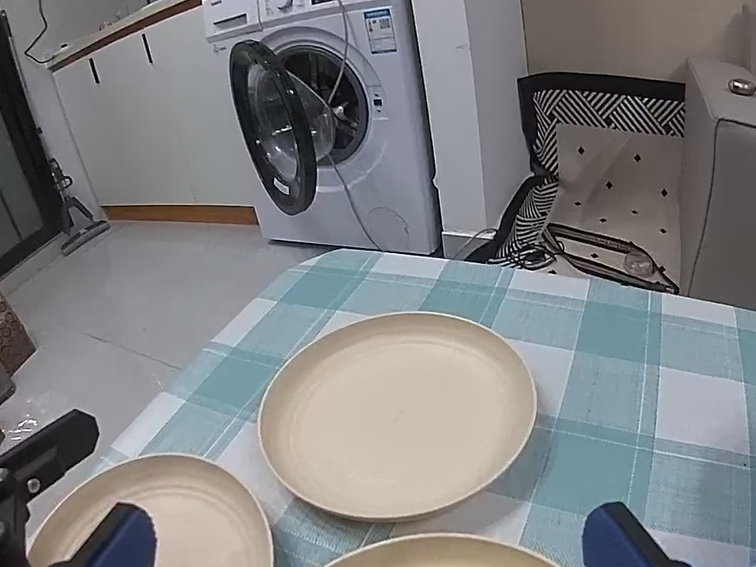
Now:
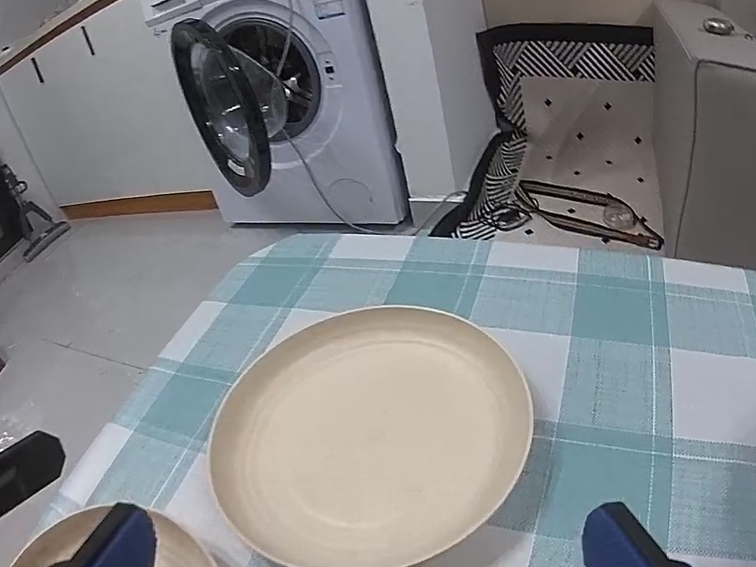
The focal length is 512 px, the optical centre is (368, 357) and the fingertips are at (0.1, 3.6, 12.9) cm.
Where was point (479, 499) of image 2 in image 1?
[483, 469]
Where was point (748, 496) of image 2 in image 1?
[718, 490]
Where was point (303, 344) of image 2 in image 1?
[347, 337]
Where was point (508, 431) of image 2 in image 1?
[513, 419]
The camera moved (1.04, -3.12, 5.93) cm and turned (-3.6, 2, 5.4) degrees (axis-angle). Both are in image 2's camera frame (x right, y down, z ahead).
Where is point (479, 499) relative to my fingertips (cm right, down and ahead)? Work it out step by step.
Match in image 1: (483, 469)
Lens distortion: small
With the camera's turn undone = (483, 469) rotated by (3.6, -2, -5.4) degrees = (472, 425)
Shift in y = 425 - 499 = -74 px
Pixels from centre = 425 - 357 = 68 px
Depth = (focal length × move down - pixels from centre × move ahead) / shift = (512 × (-3.12) - 68 × 5.93) / (-74) = (-1597.44 - 403.24) / (-74) = -2000.68 / (-74) = 27.0 cm
Right of the camera ≈ 6.1 cm
Down from the camera ≈ 7.8 cm
Offset = (right, down, depth) - fingertips = (6.1, 7.8, 27.0) - (0.1, 3.6, 12.9) = (6.0, 4.2, 14.1) cm
Is that point where the fingertips would close? no
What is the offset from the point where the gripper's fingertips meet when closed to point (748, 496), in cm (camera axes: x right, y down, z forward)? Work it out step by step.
Match in image 1: (718, 490)
Lens distortion: too large to triangulate
Depth ≈ 22.4 cm
Right of the camera ≈ 21.7 cm
Down from the camera ≈ 7.9 cm
Offset = (right, down, depth) - fingertips = (21.7, 7.9, 22.4) - (0.1, 3.6, 12.9) = (21.6, 4.3, 9.5) cm
Is that point where the fingertips would close? no
